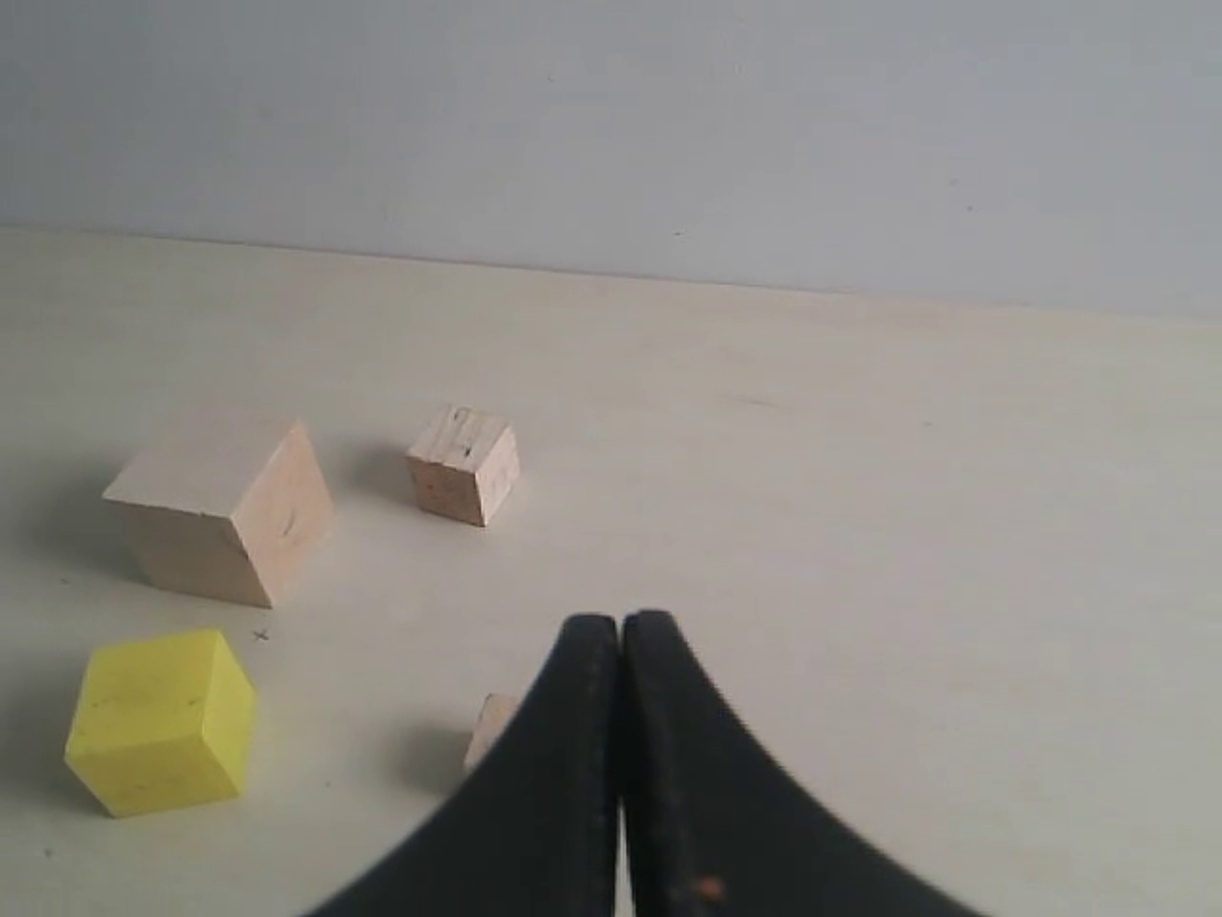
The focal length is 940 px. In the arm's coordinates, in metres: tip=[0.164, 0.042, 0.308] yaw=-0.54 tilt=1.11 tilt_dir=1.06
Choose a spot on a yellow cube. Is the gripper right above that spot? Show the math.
Yellow cube: pixel (159, 740)
Spot straight below the gripper: below the picture
Error right in the picture ~ -0.212 m
Error up in the picture ~ 0.126 m
Picture right, in the arm's axes = (cos(yaw), sin(yaw)) = (cos(-0.54), sin(-0.54)) = (0.858, -0.514)
Picture up, in the arm's axes = (-sin(yaw), cos(yaw)) = (0.514, 0.858)
Move = error right * picture right + error up * picture up = -0.212 * (0.858, -0.514) + 0.126 * (0.514, 0.858) = (-0.117, 0.217) m
New position = tip + move = (0.164, 0.042) + (-0.117, 0.217) = (0.047, 0.259) m
Distance to move = sqrt((-0.117)**2 + 0.217**2) = 0.247 m
Lined up (within 0.02 m)? 0.247 >= 0.02, so no
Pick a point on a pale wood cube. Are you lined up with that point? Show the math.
Pale wood cube: pixel (222, 505)
Spot straight below the gripper: below the picture
Error right in the picture ~ -0.216 m
Error up in the picture ~ 0.249 m
Picture right, in the arm's axes = (cos(yaw), sin(yaw)) = (cos(-0.54), sin(-0.54)) = (0.858, -0.514)
Picture up, in the arm's axes = (-sin(yaw), cos(yaw)) = (0.514, 0.858)
Move = error right * picture right + error up * picture up = -0.216 * (0.858, -0.514) + 0.249 * (0.514, 0.858) = (-0.057, 0.325) m
New position = tip + move = (0.164, 0.042) + (-0.057, 0.325) = (0.107, 0.367) m
Distance to move = sqrt((-0.057)**2 + 0.325**2) = 0.330 m
Lined up (within 0.02 m)? 0.330 >= 0.02, so no
